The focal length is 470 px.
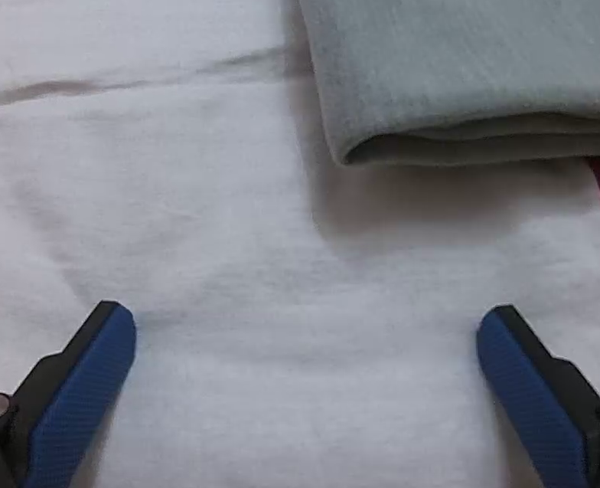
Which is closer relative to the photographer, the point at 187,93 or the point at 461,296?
the point at 461,296

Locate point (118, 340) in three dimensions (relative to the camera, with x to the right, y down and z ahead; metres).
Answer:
(-0.039, 0.022, 0.097)

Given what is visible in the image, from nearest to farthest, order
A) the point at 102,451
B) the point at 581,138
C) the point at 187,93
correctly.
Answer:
1. the point at 102,451
2. the point at 581,138
3. the point at 187,93

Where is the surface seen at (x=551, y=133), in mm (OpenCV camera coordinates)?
(67, -28, 111)

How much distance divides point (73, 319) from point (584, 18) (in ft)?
0.540

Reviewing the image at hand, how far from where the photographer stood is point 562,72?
0.335 feet

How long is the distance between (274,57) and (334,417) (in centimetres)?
10.9

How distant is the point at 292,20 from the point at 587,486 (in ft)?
0.524

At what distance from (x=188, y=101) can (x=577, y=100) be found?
11.0cm

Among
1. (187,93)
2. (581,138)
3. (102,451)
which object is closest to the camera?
(102,451)

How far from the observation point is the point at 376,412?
0.096 metres

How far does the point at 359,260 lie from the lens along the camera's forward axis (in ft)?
0.368

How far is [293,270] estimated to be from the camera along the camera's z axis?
0.110m

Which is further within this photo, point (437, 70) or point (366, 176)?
point (366, 176)

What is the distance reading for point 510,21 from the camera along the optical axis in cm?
10.9

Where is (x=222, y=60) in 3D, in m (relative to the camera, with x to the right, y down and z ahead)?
(-0.026, -0.059, 0.143)

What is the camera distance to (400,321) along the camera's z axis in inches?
4.19

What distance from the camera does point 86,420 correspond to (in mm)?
82

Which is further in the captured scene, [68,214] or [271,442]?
[68,214]

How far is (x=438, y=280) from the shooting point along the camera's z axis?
0.364 ft

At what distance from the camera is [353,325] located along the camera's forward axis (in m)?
0.105

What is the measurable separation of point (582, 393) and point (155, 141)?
122 mm

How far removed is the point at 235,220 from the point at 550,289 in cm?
8.3
